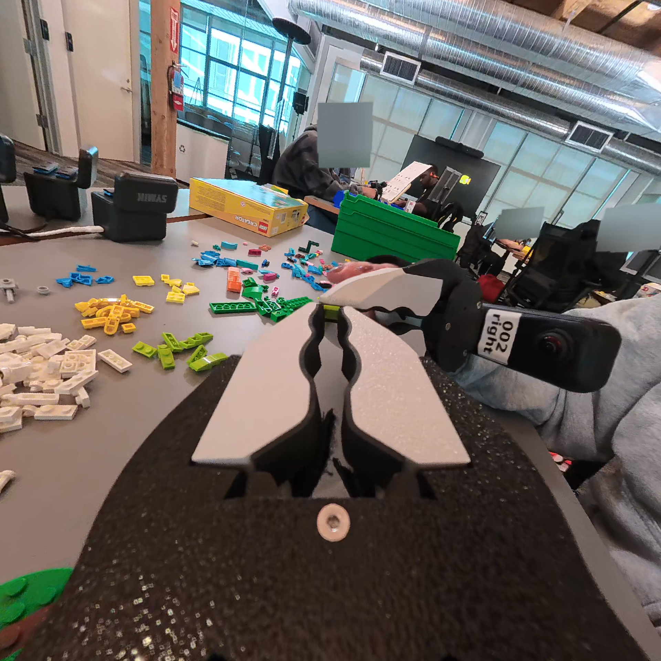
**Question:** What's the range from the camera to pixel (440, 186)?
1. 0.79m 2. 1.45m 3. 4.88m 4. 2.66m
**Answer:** 4

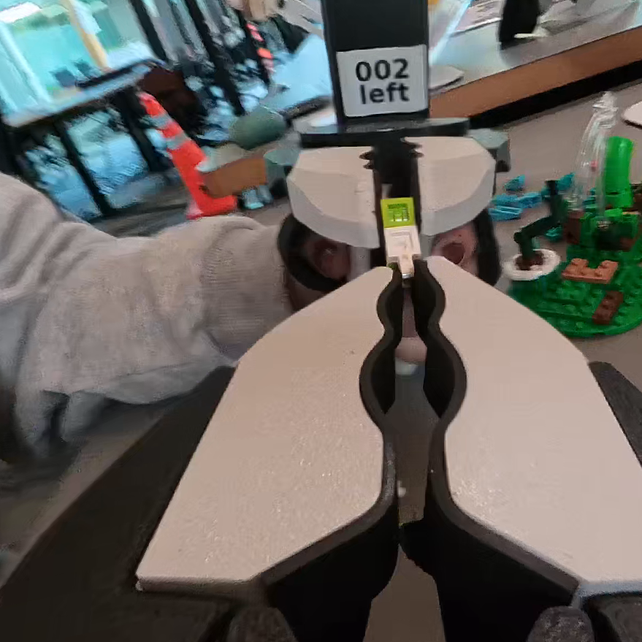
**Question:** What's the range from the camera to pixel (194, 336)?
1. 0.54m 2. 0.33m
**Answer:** 2

